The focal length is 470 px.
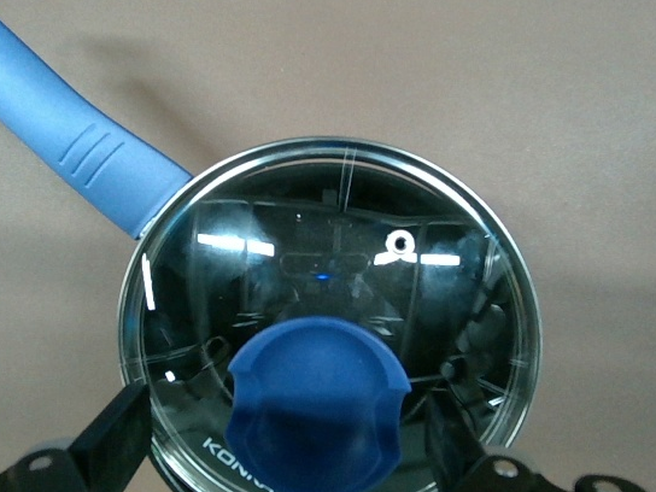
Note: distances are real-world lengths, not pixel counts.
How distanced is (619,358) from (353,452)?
0.687 feet

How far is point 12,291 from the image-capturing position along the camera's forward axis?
0.28m

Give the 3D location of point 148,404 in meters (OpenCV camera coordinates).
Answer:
(-0.058, 0.051, 0.150)

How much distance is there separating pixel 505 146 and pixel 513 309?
0.13 meters

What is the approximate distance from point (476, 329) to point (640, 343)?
16.2cm

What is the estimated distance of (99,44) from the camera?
0.27 meters

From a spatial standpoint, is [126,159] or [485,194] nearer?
[126,159]

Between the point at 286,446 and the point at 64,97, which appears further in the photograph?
the point at 64,97

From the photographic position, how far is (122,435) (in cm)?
12.9

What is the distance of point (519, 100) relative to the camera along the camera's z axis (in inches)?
10.52

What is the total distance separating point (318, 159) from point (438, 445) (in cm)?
10.2

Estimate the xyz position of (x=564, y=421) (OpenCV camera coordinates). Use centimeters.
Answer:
(13.9, 10.3, 27.7)

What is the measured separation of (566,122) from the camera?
0.877 feet

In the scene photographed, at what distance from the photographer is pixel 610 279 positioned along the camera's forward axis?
272 mm

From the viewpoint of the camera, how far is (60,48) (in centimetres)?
27.2

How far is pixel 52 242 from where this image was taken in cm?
28.0

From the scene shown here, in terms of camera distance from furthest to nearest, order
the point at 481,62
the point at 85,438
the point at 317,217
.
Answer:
the point at 481,62
the point at 317,217
the point at 85,438

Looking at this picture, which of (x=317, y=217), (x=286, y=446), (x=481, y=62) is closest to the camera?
(x=286, y=446)

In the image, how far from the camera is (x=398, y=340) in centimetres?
17.0

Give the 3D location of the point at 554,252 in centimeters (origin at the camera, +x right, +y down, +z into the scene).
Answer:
(13.1, 0.4, 27.2)

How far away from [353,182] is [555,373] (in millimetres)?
189

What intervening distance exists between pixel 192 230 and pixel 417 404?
0.353 feet
